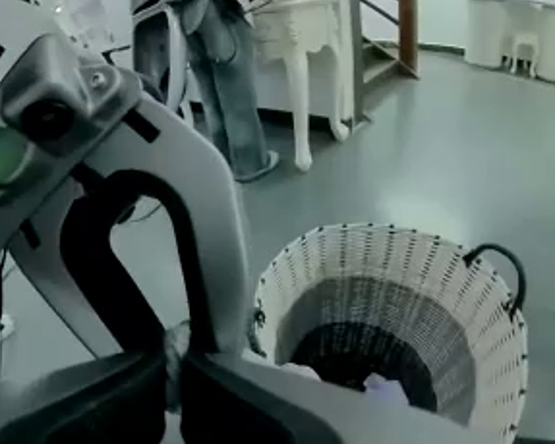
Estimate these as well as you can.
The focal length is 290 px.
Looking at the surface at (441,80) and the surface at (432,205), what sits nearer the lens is the surface at (432,205).
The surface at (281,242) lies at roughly 1095 millimeters from the camera.
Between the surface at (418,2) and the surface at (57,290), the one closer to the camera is the surface at (57,290).
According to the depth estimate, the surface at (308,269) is 583 millimeters from the camera.
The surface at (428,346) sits 595 millimeters from the camera.
